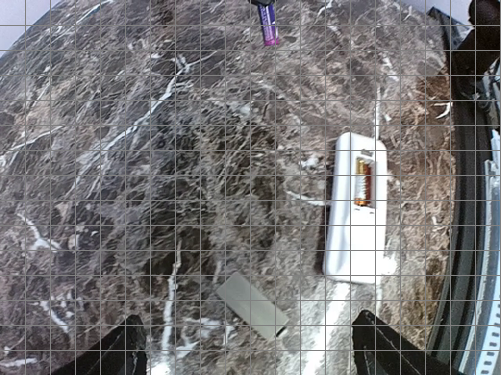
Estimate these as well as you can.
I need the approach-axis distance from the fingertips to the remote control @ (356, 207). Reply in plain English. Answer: 4.5 in more.
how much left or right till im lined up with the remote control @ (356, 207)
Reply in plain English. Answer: Something like 3.4 in to the right.
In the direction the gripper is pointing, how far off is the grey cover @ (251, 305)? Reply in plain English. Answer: 2.9 in ahead.
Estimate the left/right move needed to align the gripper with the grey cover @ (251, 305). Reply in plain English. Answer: 0.1 in to the right, more or less.
